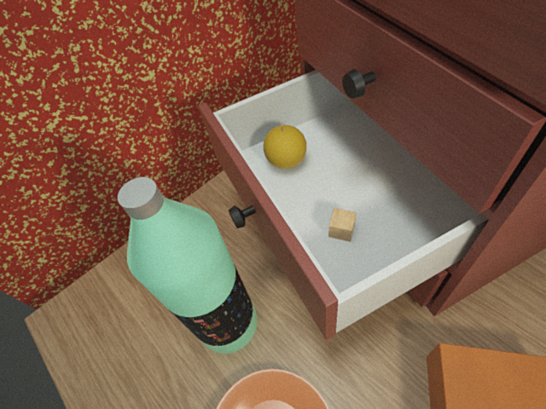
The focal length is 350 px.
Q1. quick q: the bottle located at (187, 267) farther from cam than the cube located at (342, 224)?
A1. No.

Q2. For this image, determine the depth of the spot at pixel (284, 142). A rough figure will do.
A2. 47cm.

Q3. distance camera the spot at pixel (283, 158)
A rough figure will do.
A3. 47cm.

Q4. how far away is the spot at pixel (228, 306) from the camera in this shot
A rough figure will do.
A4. 39cm.

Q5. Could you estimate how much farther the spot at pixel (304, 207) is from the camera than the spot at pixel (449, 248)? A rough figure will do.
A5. 12cm.

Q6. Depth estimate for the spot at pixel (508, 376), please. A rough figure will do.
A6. 38cm.

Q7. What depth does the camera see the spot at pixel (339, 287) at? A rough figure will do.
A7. 39cm.

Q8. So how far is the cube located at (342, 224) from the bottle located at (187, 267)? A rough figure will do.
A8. 19cm.

